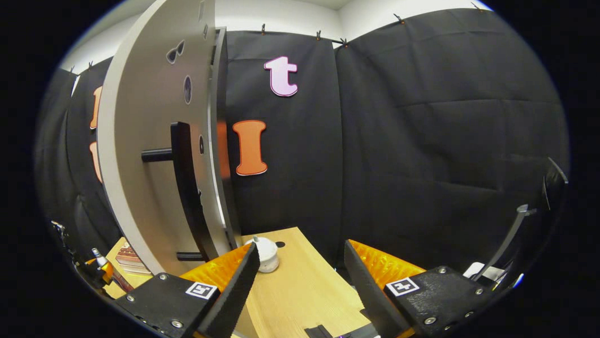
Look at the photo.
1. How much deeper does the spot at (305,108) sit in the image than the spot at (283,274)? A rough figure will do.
approx. 14 cm
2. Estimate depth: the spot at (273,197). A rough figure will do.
approx. 36 cm
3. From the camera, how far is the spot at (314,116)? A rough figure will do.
approx. 36 cm
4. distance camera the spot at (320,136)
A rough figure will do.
approx. 37 cm
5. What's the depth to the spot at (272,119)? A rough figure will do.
approx. 33 cm
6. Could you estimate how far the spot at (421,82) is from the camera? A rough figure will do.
approx. 21 cm
